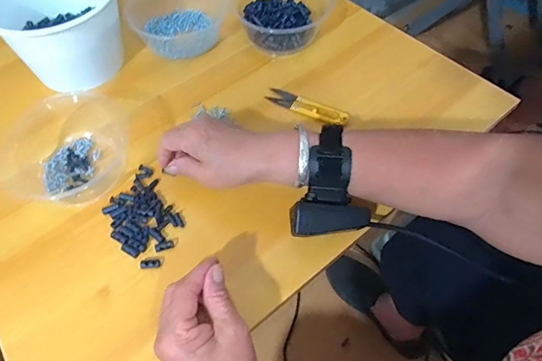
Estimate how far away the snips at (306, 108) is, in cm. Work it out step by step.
Edges: (265, 96), (345, 124)
Actual size ≈ 10.2 cm
Size in pixels = √((345 − 265)² + (124 − 96)²) = 85 px
Focal length ≈ 400 px
Distance from the camera = focal length × actual size / size in pixels = 400 × 10.2 / 85 = 48.0 cm
